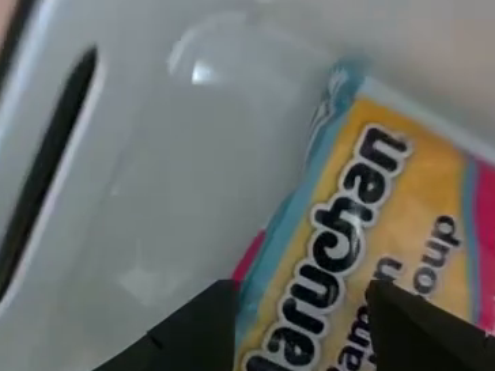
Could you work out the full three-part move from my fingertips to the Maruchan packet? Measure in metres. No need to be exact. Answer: Right: 0.03 m, up: 0.02 m, forward: 0.01 m
